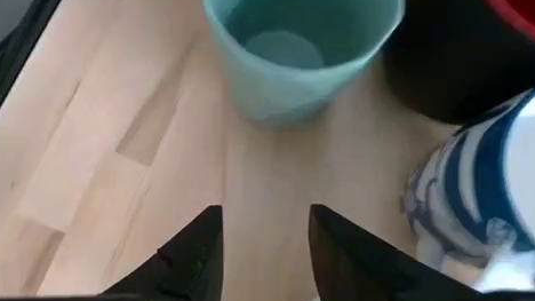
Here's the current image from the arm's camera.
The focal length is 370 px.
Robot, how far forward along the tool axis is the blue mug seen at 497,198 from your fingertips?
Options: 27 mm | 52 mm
27 mm
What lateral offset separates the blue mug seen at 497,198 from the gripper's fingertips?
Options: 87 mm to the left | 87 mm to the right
87 mm to the right
